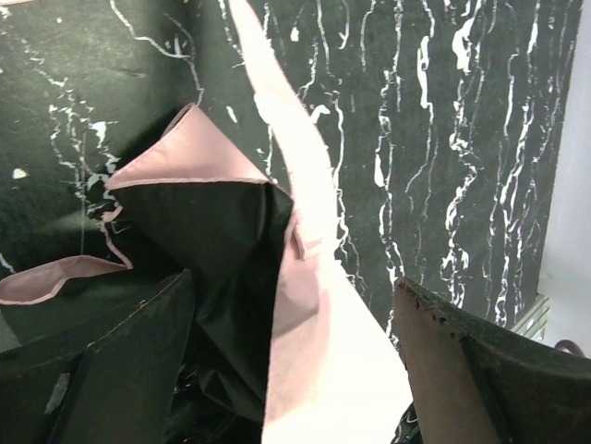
In this photo, of the surface at (357, 251) and the surface at (524, 232), the one closer to the camera is the surface at (357, 251).
The surface at (25, 178) has a depth from the camera of 17cm.
The z-distance from the camera to the surface at (53, 191) is 17cm.
Between the surface at (478, 277) and the surface at (162, 402), the one that comes first in depth is the surface at (162, 402).
From the lens, the surface at (480, 72) is about 35cm away.
